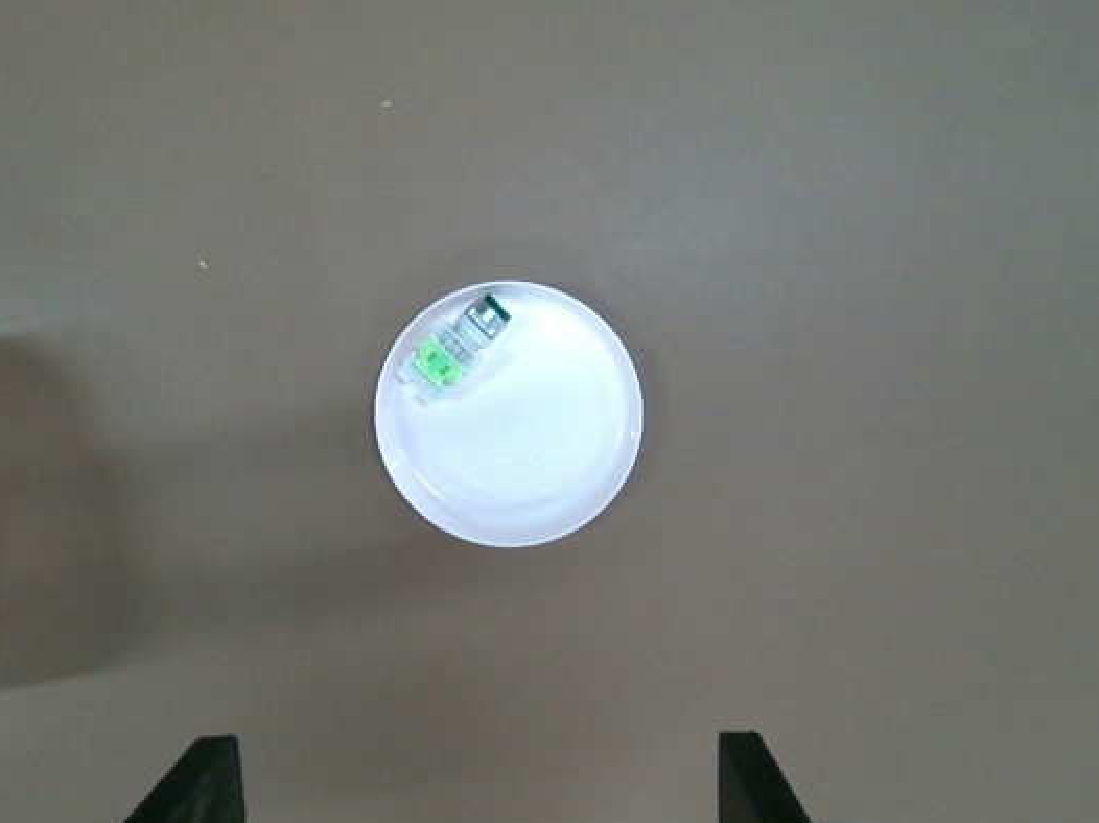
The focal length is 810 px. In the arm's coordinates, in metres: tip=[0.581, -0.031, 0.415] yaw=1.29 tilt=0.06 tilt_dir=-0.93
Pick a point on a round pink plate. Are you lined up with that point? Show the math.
Round pink plate: at (540, 452)
Where the gripper would land: (533, 441)
Gap right in the image: about 0.004 m
Gap up in the image: about -0.008 m
Image right, in the arm's axes = (cos(yaw), sin(yaw)) = (cos(1.29), sin(1.29)) = (0.277, 0.961)
Image up, in the arm's axes = (-sin(yaw), cos(yaw)) = (-0.961, 0.277)
Move = gap right * image right + gap up * image up = 0.004 * (0.277, 0.961) + (-0.008) * (-0.961, 0.277) = (0.009, 0.002) m
Goal = tip + move = (0.581, -0.031) + (0.009, 0.002) = (0.590, -0.029) m
Length of the move = sqrt(0.009^2 + 0.002^2) = 0.009 m
Lined up (within 0.02 m)? 0.009 < 0.02, so yes
